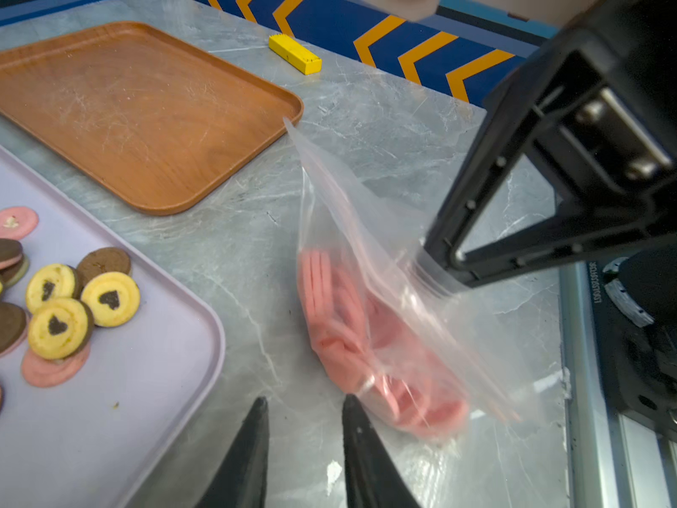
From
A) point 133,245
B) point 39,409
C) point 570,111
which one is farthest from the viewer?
point 133,245

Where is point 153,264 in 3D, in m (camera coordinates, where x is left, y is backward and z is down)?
(0.123, -0.177, 0.007)

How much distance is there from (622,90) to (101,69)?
0.445 metres

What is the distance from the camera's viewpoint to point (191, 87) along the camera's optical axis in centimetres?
31.4

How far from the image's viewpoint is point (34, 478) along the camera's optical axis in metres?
0.118

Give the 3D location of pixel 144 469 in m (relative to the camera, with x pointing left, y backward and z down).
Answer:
(0.091, -0.125, 0.095)

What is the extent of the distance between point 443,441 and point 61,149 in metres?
0.363

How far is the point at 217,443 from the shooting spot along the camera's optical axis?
145 millimetres

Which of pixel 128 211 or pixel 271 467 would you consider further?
pixel 128 211

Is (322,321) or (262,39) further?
(262,39)

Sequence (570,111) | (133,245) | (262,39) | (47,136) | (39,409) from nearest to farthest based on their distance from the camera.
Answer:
(570,111) → (39,409) → (133,245) → (47,136) → (262,39)

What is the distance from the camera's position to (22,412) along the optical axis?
129 mm

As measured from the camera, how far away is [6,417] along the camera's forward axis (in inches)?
4.97

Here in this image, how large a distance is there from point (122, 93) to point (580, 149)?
15.22 inches

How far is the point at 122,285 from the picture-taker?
0.525 feet

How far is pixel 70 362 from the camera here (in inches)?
5.58

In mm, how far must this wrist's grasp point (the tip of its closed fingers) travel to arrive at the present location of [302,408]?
78

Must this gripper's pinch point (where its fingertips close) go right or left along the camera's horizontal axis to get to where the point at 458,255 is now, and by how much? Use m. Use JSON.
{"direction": "right", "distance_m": 0.058}

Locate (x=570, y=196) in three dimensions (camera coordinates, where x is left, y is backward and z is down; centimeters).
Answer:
(-8.6, -11.7, -2.0)

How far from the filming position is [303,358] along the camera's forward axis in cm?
18.0

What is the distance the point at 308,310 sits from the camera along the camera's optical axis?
15.1 cm

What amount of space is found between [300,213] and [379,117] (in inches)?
7.53

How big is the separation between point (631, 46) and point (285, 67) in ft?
1.294

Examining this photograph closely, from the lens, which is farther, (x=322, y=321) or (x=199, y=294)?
(x=199, y=294)

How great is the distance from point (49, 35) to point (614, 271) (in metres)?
0.671

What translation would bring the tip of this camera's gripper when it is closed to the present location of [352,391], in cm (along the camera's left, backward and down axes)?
(-1.7, -5.6, 1.8)

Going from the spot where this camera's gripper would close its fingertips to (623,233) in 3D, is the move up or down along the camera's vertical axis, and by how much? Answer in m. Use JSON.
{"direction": "up", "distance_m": 0.055}
